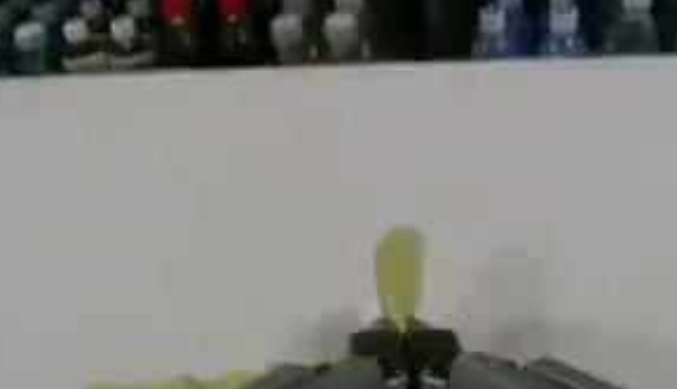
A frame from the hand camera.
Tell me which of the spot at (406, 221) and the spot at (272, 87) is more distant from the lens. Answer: The spot at (272, 87)
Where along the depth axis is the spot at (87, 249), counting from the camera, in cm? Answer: 31.6cm
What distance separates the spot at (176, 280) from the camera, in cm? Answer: 29.5cm
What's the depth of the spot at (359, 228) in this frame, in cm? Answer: 30.3cm
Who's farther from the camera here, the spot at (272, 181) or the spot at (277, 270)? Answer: The spot at (272, 181)
